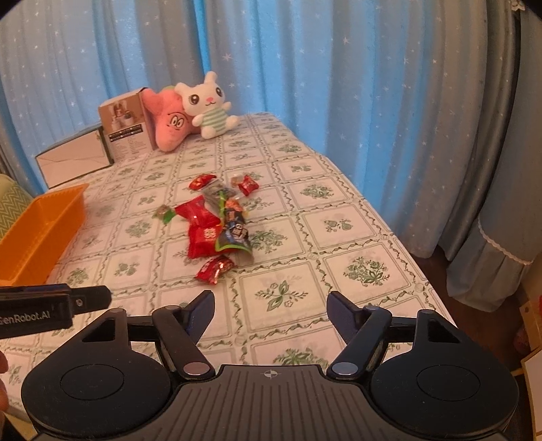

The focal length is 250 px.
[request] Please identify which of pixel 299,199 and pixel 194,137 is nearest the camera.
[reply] pixel 299,199
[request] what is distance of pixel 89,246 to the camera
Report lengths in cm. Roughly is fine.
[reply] 36 cm, roughly.
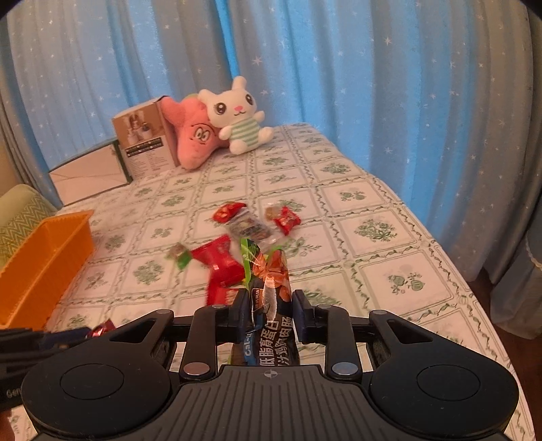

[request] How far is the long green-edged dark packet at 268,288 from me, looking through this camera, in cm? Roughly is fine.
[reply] It's 13 cm away.
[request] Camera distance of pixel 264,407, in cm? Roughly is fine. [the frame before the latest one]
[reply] That's 4 cm.
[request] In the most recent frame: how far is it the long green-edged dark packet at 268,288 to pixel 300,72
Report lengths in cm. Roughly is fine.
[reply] The distance is about 74 cm.
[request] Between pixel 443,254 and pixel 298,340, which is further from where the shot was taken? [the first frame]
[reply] Pixel 443,254, I'd say.
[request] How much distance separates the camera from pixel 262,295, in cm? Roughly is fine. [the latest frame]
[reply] It's roughly 13 cm from the lens.
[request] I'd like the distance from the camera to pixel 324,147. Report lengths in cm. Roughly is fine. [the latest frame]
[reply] The camera is 52 cm from pixel 324,147.
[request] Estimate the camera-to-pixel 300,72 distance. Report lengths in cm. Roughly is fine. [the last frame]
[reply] The camera is 65 cm from pixel 300,72.
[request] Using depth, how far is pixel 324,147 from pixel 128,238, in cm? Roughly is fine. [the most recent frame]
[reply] I get 43 cm.
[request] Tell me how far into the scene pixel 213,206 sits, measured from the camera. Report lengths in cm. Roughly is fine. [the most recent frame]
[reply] 41 cm or so.
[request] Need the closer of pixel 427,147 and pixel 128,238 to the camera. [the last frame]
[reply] Pixel 128,238 is closer to the camera.
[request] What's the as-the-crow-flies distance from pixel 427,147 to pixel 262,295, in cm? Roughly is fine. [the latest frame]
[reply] Approximately 89 cm.
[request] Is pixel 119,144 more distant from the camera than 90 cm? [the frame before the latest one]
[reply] no
